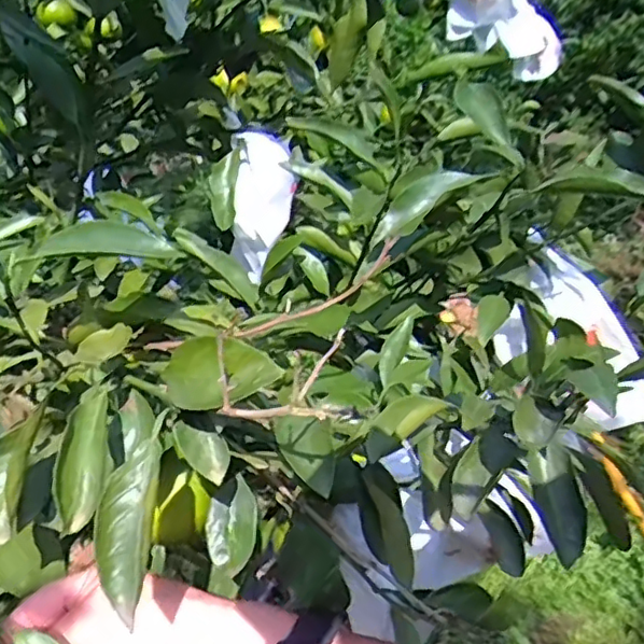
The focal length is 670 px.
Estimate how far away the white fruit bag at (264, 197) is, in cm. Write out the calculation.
Endpoints: (263, 131), (258, 284)
Physical size ≈ 15.0 cm
Size in the image = √((263 - 258)² + (284 - 131)²) = 153 px
Distance from the camera = focal length × physical size / size in the image = 670 × 15.0 / 153 = 65.7 cm
